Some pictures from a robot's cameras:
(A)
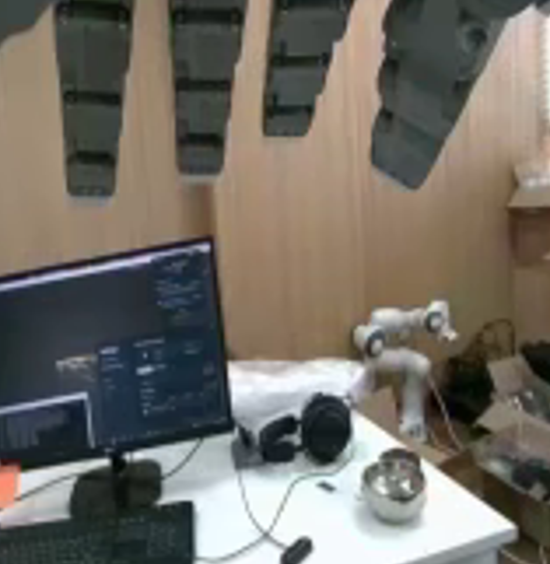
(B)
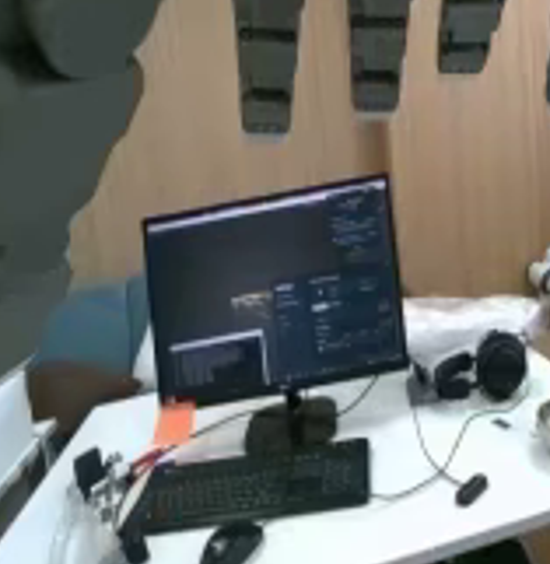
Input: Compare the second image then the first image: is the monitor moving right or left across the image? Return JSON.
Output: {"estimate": "left"}
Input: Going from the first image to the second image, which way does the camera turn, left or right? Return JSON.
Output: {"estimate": "left"}
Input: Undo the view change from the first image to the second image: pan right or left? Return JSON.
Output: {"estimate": "right"}
